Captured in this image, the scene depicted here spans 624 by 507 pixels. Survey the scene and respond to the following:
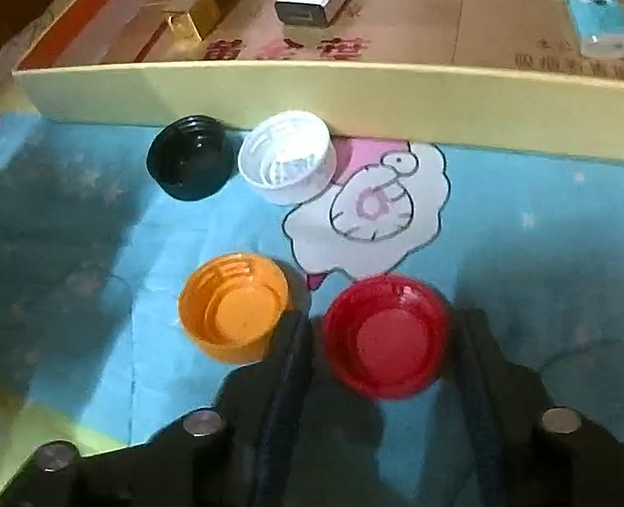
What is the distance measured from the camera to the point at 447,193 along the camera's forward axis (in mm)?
149

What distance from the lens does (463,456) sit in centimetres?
11.1

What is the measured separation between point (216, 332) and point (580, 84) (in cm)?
12.1

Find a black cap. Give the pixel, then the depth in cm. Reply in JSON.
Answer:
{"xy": [190, 156], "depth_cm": 16.8}

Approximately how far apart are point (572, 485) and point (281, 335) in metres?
0.069

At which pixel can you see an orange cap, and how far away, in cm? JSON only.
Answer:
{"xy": [233, 306], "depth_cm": 14.2}

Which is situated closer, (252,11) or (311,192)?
(311,192)

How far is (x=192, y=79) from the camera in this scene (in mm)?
163

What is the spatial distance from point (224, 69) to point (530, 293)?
0.374 feet

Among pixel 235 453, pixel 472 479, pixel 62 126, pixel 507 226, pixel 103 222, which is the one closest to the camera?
pixel 235 453

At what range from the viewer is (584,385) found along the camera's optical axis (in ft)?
0.363

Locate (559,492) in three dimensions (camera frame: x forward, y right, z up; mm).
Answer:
(65, 36, -38)

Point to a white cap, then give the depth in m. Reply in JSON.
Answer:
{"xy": [286, 156], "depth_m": 0.159}

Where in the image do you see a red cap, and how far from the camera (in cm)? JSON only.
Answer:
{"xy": [387, 343], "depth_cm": 12.5}

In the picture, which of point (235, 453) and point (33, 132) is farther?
point (33, 132)

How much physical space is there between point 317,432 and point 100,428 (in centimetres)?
6.6

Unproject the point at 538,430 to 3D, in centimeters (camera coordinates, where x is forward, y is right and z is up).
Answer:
(7.4, 3.6, -3.0)

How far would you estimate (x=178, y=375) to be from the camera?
0.140 meters

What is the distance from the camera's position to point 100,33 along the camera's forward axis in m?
0.236

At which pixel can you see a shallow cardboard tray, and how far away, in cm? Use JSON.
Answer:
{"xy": [397, 106], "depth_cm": 14.9}

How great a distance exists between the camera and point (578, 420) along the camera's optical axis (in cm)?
7.4

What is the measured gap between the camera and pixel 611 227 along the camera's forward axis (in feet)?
0.423
